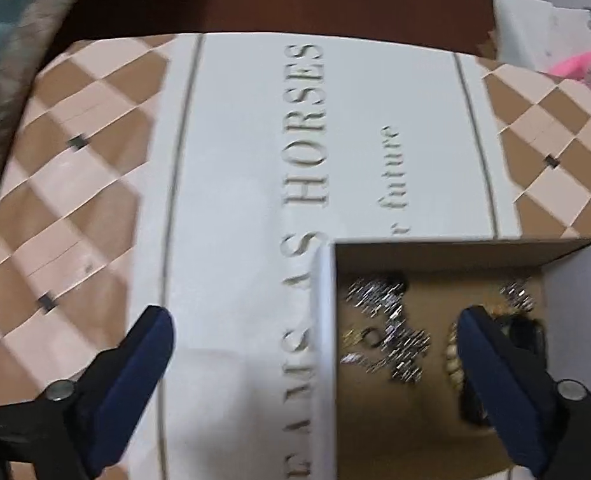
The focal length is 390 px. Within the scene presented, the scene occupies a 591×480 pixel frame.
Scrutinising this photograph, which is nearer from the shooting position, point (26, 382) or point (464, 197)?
point (26, 382)

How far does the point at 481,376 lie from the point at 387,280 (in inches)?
5.78

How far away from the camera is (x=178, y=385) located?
8.55 inches

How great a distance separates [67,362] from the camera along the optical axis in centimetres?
21.3

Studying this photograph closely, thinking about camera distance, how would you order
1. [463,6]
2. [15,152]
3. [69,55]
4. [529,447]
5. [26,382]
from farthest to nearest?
[463,6]
[69,55]
[15,152]
[26,382]
[529,447]

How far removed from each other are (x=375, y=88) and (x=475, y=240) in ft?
0.536

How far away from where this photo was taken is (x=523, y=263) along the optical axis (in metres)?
0.238

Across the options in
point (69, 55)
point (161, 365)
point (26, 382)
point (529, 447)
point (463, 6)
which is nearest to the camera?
point (529, 447)

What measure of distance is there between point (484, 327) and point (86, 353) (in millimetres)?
225

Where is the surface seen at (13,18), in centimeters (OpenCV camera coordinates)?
(-29.8, -21.7, 27.5)

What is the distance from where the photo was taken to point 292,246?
247mm

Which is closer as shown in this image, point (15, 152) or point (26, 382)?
point (26, 382)

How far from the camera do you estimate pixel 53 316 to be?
0.723 feet

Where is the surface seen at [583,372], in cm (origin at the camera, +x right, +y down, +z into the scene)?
(18.6, 9.3, 19.5)

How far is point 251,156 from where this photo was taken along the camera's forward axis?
263 millimetres

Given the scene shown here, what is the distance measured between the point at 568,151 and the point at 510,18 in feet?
2.023

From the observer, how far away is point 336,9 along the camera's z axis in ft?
2.964

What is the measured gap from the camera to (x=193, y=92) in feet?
0.901

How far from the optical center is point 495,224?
260mm

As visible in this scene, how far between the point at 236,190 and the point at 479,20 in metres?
1.107

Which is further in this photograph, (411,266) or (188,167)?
(188,167)

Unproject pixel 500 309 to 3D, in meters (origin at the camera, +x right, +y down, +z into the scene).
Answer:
(0.139, 0.051, 0.239)

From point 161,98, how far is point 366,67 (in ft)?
0.545
